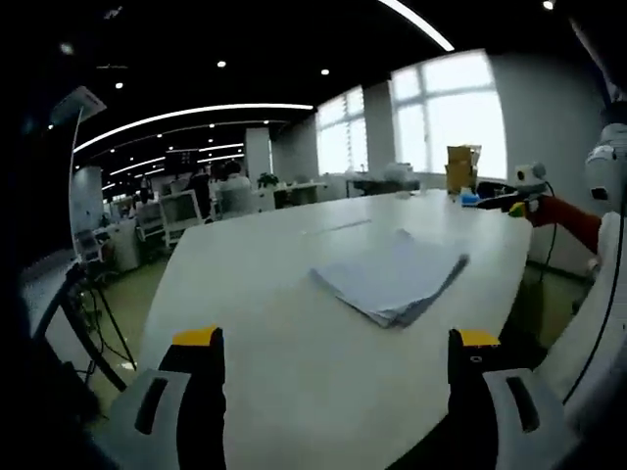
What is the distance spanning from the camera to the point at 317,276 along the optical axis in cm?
38.8

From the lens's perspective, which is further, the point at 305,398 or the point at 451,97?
the point at 451,97

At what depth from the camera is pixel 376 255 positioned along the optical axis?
470 mm

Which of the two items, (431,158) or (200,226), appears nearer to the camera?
(200,226)

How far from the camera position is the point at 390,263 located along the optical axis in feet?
1.373

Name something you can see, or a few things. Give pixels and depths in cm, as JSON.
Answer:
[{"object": "white desk", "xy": [294, 294], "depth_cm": 33.3}]

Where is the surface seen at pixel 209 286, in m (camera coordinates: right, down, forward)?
(-0.250, 0.103, 0.355)

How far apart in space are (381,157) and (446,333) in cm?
339.5

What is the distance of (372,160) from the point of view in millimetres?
3394

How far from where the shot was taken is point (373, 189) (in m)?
3.109

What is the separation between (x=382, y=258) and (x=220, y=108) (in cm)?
427.4

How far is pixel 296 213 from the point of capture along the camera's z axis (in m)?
1.012

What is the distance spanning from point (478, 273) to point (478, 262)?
0.189 ft

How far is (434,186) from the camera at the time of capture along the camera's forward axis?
8.446 feet

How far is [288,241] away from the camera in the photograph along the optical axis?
610 mm

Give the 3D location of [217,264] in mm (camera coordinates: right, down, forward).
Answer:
(-286, 74, 455)

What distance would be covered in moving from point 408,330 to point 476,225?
0.638 meters

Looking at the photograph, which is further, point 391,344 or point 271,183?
point 271,183
